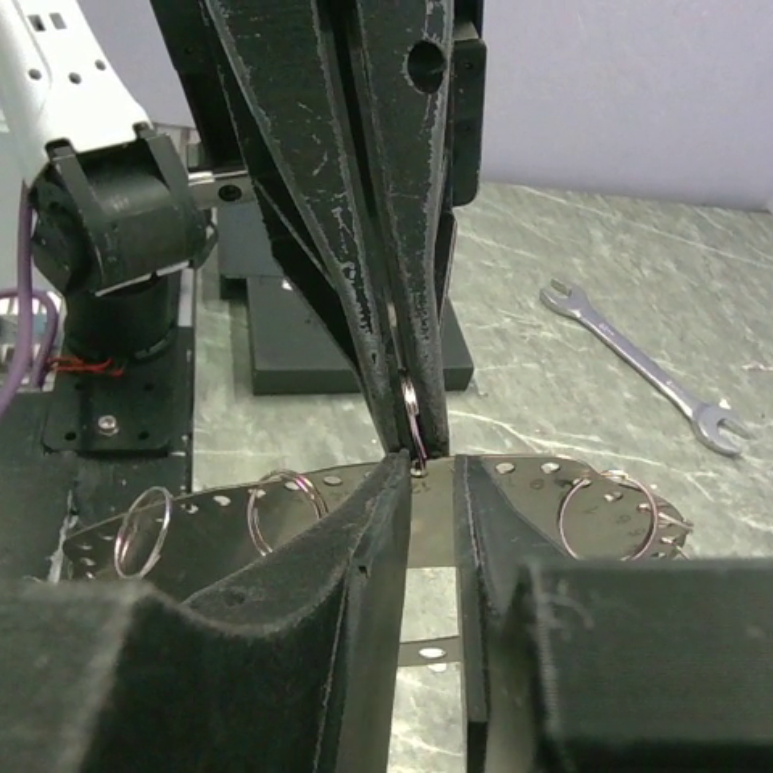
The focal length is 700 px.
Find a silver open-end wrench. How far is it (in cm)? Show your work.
Pixel: (564, 298)
Opposite edges: (543, 288), (721, 429)
Apparent size = √((721 − 543)² + (429 − 288)²) = 227 px
Physical size ≈ 20.0 cm
Distance = focal length × physical size / apparent size = 700 × 20.0 / 227 = 61.7 cm
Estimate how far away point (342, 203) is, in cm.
13.9
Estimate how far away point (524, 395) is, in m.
0.55
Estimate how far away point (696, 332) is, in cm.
67.5
